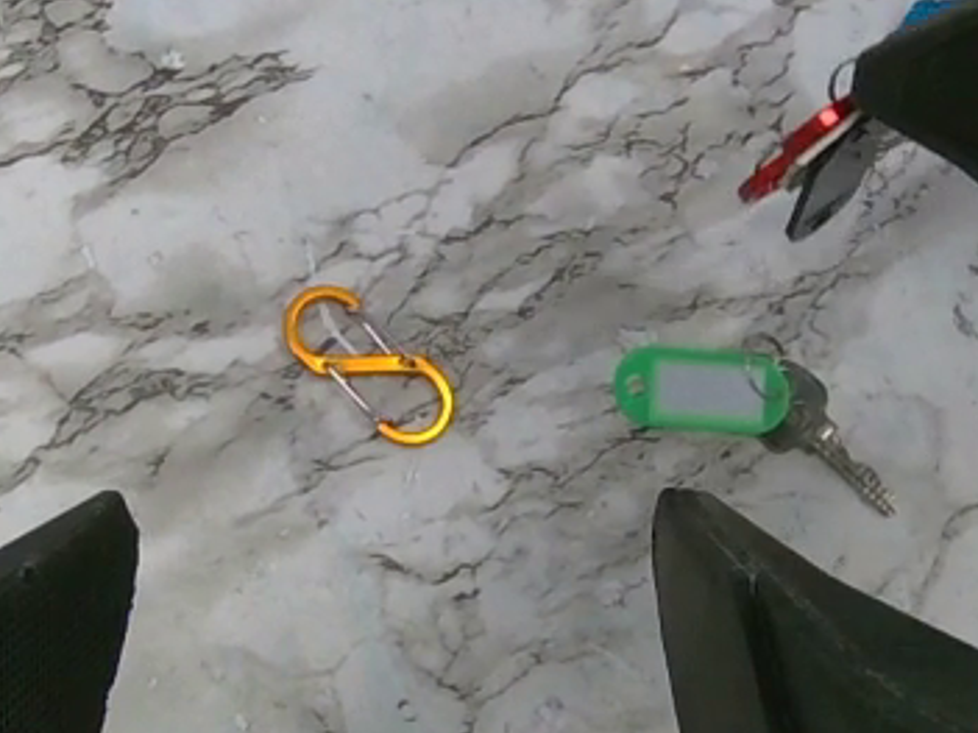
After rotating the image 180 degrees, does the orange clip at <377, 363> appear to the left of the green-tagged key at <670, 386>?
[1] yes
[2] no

2

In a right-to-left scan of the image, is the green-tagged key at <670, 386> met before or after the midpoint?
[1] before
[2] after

1

